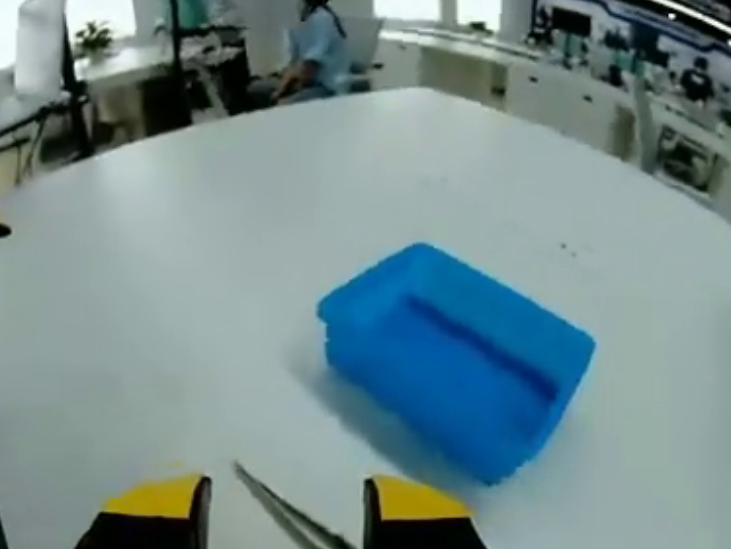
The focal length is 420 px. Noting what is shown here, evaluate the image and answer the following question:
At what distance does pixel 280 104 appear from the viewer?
2.014 metres

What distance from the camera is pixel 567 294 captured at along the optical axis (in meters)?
0.396

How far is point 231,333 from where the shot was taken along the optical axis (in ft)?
1.027

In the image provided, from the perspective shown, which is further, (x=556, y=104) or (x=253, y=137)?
(x=556, y=104)

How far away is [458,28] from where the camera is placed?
4653 millimetres

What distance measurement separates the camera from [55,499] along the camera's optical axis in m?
0.175

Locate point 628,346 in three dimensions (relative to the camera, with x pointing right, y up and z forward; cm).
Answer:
(26.0, -6.7, 34.1)

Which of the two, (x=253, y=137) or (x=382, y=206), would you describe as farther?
(x=253, y=137)

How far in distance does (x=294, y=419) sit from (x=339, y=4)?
4130 millimetres

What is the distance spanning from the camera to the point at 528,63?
2356mm

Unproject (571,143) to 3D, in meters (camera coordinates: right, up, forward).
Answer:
(0.501, 0.301, 0.863)

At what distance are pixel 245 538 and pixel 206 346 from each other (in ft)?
0.509

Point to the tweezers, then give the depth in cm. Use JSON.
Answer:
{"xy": [307, 532], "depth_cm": 19.7}

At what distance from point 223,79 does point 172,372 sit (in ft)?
7.790

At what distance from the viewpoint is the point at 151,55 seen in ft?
6.512

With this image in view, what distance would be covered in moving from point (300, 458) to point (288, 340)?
0.102 m

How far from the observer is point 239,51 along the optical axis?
2.106 metres
